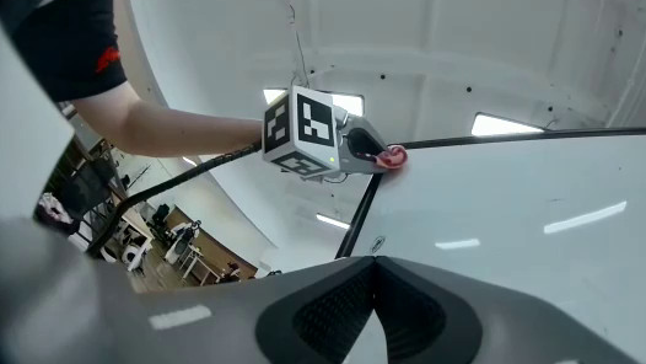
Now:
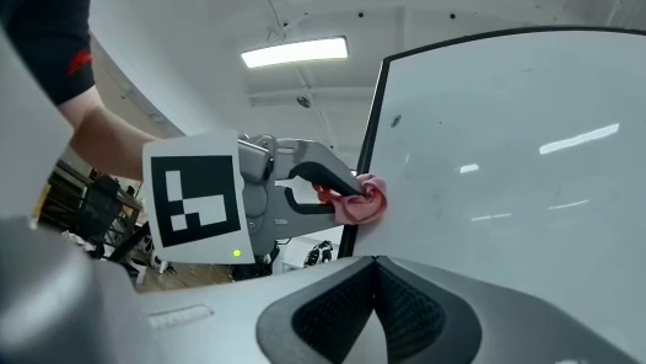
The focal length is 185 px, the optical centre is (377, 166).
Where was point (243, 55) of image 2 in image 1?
[266, 91]
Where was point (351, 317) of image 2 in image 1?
on the gripper
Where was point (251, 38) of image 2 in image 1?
[275, 78]
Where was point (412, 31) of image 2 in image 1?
[429, 101]
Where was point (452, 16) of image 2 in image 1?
[468, 89]
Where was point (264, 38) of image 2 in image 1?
[288, 81]
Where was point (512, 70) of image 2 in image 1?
[534, 198]
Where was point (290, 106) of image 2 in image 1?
hidden
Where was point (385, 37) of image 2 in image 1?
[401, 104]
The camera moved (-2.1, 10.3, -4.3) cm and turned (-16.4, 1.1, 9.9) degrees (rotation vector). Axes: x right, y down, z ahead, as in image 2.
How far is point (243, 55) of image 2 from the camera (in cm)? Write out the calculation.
Same point in image 1: (266, 91)
Lens distortion: too large to triangulate
Depth by eye ~ 155.3 cm
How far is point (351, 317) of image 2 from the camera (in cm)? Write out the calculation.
Same point in image 1: it moves with the camera, so can't triangulate
Depth by eye ~ 8.0 cm
